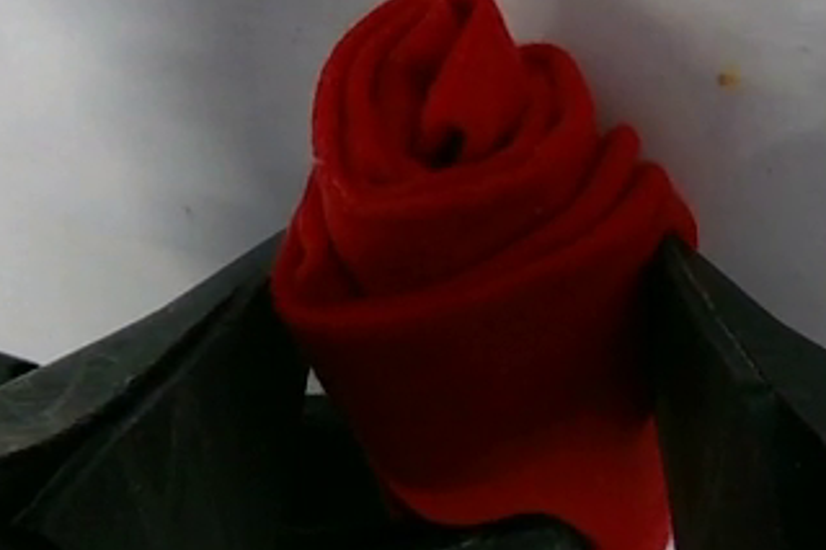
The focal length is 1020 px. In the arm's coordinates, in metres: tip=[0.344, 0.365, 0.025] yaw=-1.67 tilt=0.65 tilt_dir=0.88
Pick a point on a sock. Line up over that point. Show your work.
Sock: pixel (473, 238)
Going straight down, the gripper lands at: (532, 208)
Gap right in the picture ≈ 0.014 m, after correcting for the viewing angle (in raw pixels, the point is left of the landing spot)
Gap up in the picture ≈ 0.021 m, after correcting for the viewing angle (in raw pixels, the point is below the landing spot)
Picture right, in the arm's axes = (cos(yaw), sin(yaw)) = (cos(-1.67), sin(-1.67)) = (-0.099, -0.995)
Picture up, in the arm's axes = (-sin(yaw), cos(yaw)) = (0.995, -0.099)
Move = gap right * picture right + gap up * picture up = 0.014 * (-0.099, -0.995) + 0.021 * (0.995, -0.099) = (0.020, -0.016) m
Goal = tip + move = (0.344, 0.365) + (0.020, -0.016) = (0.364, 0.349) m
Length of the move = sqrt(0.020^2 + (-0.016)^2) = 0.026 m
Lined up to begin with (within 0.02 m)? 0.026 >= 0.02, so no
